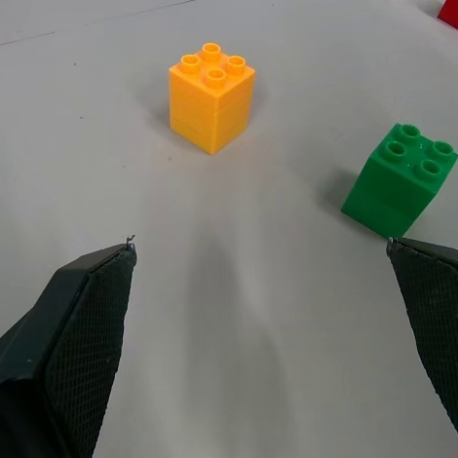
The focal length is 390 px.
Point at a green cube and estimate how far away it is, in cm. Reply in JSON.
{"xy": [400, 180], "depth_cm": 15.7}
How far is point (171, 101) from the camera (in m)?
0.193
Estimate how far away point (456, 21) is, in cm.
30.6
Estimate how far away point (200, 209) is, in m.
0.180
